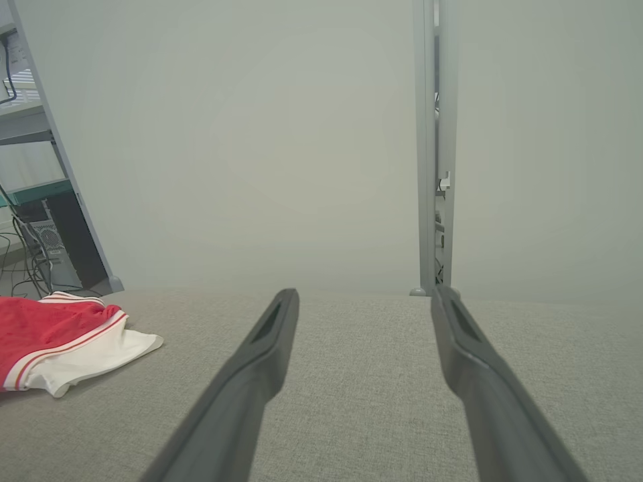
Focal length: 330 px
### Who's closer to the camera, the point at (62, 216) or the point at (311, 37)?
the point at (311, 37)

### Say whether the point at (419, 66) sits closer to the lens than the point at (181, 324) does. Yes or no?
no

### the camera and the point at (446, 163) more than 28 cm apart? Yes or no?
yes

